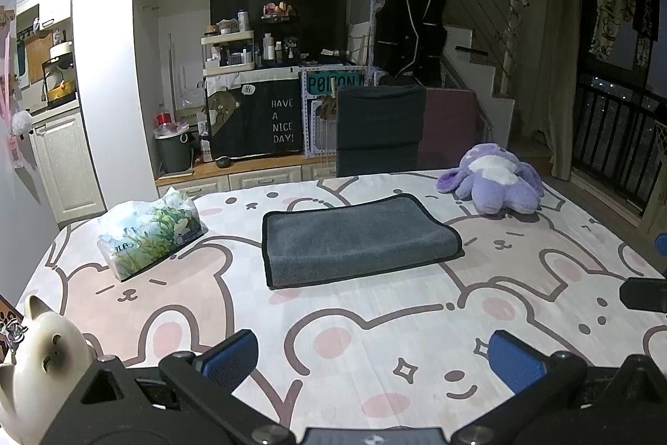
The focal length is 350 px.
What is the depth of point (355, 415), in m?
0.326
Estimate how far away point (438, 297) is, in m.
0.477
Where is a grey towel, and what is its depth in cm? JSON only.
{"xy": [358, 240], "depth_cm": 55.9}
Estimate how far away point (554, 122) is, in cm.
275.0
